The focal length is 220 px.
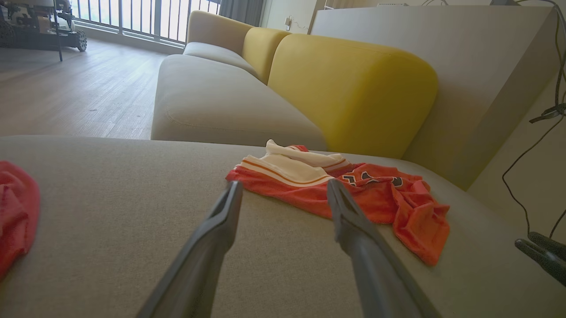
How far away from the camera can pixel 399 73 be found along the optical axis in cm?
69.5

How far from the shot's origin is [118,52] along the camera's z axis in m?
2.43

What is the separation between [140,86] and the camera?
1659 millimetres

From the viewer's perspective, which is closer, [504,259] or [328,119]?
[504,259]

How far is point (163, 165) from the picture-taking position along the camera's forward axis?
32.0 cm

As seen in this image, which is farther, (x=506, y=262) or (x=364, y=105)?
(x=364, y=105)

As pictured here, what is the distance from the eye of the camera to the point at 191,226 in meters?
0.24

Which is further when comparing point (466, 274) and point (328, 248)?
point (466, 274)

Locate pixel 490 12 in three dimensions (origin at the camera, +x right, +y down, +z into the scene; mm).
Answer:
(657, -495, 635)

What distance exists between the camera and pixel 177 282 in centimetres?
6.1

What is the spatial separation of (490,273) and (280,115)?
0.69 m

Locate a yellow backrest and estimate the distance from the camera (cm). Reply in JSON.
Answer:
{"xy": [353, 88], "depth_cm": 76.4}

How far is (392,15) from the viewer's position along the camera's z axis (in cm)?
100.9

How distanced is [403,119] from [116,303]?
88.5cm

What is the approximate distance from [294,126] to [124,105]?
117.1cm

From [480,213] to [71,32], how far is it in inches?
128.94

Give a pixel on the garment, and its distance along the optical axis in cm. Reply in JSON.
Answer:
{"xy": [380, 199], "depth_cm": 34.3}

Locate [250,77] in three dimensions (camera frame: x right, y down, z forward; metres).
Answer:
(-0.195, -0.553, 1.310)

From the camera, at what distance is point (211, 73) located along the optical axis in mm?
1074
